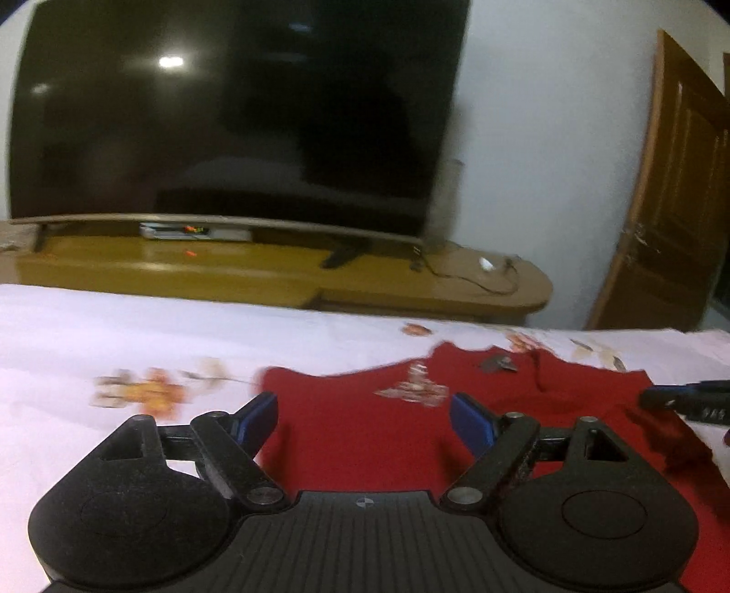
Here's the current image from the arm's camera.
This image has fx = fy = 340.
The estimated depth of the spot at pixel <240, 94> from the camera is 0.537m.
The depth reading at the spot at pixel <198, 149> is 0.576m.
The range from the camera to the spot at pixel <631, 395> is 0.272m.
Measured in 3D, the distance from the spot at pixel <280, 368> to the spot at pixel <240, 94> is 0.587m.
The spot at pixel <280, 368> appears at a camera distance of 0.243m.
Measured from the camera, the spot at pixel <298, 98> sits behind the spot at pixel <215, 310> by 0.264m.
